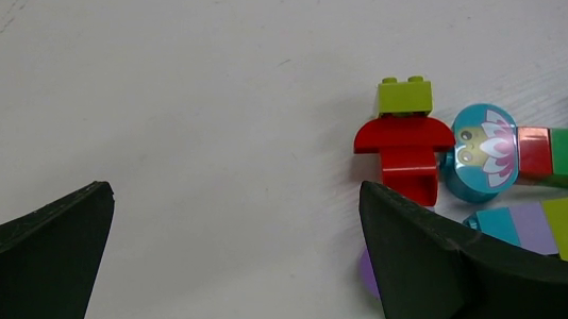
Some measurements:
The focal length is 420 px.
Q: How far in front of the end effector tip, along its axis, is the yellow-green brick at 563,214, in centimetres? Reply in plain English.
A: Only counting the approach direction, the yellow-green brick at 563,214 is forward of the fingertip plane by 4.3cm.
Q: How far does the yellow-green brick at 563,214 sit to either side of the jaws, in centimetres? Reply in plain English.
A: Measured sideways from the fingers, the position of the yellow-green brick at 563,214 is 19.7cm right.
